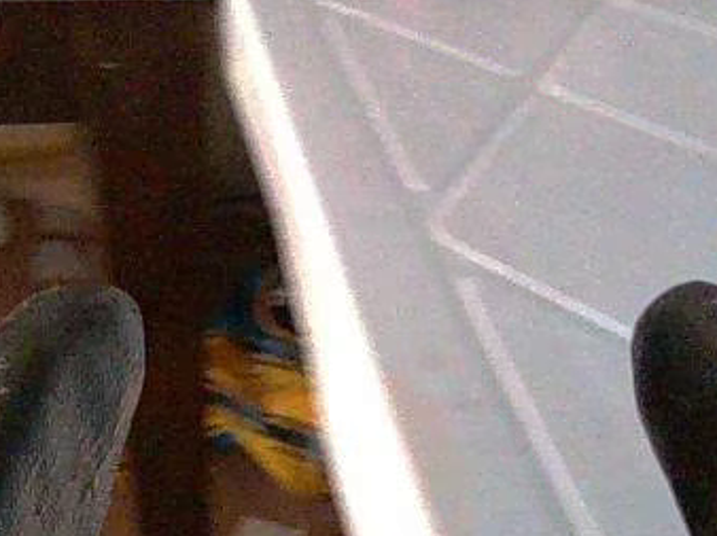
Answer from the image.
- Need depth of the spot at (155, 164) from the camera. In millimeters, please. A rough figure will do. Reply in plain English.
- The camera's distance to the spot at (155, 164) comes out to 431 mm.
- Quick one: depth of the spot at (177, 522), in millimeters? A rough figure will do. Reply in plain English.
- Relative to the camera, the spot at (177, 522) sits at a depth of 663 mm.
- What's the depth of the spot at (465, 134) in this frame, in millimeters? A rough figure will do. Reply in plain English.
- The estimated depth of the spot at (465, 134) from the camera is 281 mm.
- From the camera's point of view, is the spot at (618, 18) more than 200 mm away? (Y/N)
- Y.
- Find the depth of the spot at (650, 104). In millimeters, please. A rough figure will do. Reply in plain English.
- Seen from the camera, the spot at (650, 104) lies at a depth of 310 mm.
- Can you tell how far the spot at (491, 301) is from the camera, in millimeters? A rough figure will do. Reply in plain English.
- Measured from the camera, the spot at (491, 301) is 220 mm away.
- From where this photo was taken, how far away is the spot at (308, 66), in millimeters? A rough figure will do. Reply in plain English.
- The picture puts the spot at (308, 66) at a depth of 309 mm.
